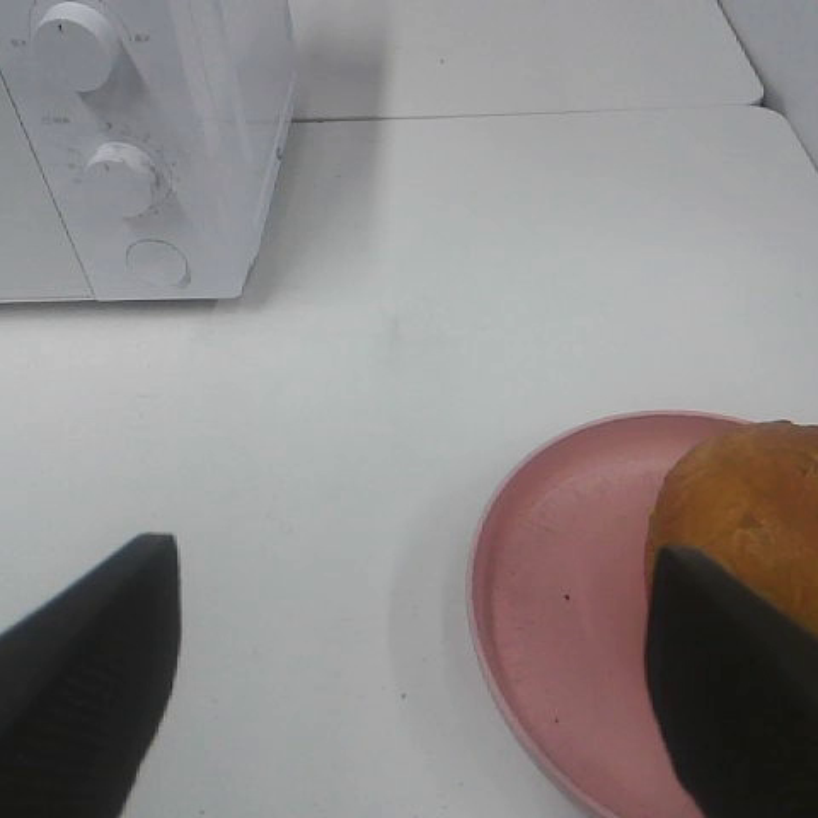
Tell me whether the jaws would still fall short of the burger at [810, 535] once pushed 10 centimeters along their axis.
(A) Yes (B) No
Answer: A
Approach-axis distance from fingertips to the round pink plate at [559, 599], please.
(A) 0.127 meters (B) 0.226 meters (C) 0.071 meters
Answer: B
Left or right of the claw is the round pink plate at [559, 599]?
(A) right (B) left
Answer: A
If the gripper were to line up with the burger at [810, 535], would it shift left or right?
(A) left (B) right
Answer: B
